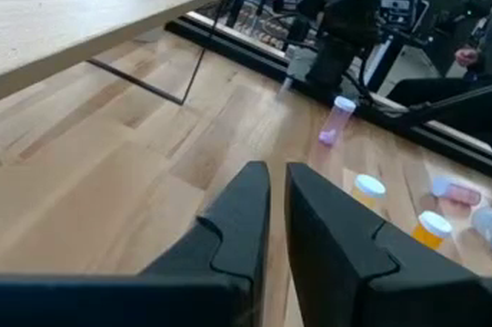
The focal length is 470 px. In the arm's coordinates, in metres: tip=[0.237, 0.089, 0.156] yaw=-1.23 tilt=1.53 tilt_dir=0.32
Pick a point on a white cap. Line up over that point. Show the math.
White cap: at (433, 221)
Spot straight below the gripper: below the image
Offset right in the image ≈ 0.209 m
Offset up in the image ≈ 0.230 m
Image right, in the arm's axes = (cos(yaw), sin(yaw)) = (cos(-1.23), sin(-1.23)) = (0.334, -0.942)
Image up, in the arm's axes = (-sin(yaw), cos(yaw)) = (0.942, 0.334)
Move = offset right × image right + offset up × image up = 0.209 × (0.334, -0.942) + 0.230 × (0.942, 0.334) = (0.286, -0.120) m
Goal = tip + move = (0.237, 0.089) + (0.286, -0.120) = (0.523, -0.031) m
Length of the move = √(0.286² + (-0.120)²) = 0.310 m
Lined up before moving (within 0.02 m)? 0.310 ≥ 0.02, so no
